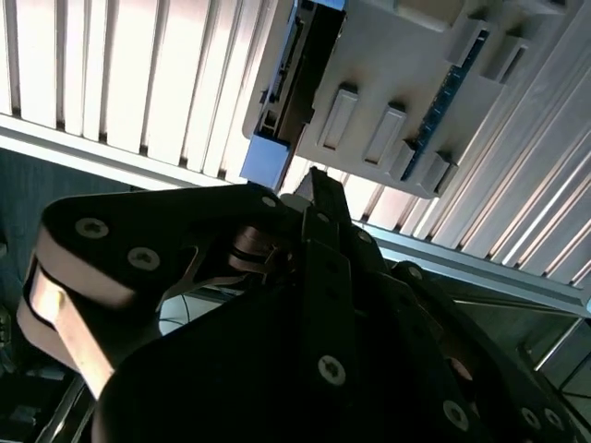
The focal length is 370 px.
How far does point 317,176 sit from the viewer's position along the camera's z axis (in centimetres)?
15.8

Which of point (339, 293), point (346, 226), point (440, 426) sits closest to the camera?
point (440, 426)

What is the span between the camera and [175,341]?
0.064 metres

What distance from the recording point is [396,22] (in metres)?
0.292

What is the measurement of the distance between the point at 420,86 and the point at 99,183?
122.7 centimetres

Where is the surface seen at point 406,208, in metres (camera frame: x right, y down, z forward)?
(0.120, -0.012, 0.389)

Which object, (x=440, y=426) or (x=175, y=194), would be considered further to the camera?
(x=175, y=194)

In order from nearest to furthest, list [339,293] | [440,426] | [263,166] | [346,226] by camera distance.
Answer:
1. [440,426]
2. [339,293]
3. [346,226]
4. [263,166]

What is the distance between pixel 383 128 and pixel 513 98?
0.397 feet

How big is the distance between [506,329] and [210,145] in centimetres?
164.7

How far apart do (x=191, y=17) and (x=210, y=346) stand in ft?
1.007

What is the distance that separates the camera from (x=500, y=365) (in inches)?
3.52

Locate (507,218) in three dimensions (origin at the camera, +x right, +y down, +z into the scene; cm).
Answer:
(23.0, -0.1, 39.2)

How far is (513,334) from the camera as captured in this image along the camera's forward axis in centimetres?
156.6

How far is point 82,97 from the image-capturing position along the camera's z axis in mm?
333

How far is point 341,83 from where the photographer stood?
0.315 m

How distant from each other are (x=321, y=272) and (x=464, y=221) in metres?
0.354

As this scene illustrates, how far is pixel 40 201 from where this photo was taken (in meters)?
1.304

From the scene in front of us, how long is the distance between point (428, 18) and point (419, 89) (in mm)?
156

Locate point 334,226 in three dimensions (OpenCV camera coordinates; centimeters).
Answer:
(1.3, 0.2, 11.9)

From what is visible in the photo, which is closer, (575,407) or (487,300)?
(487,300)

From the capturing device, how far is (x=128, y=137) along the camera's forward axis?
1.152 ft
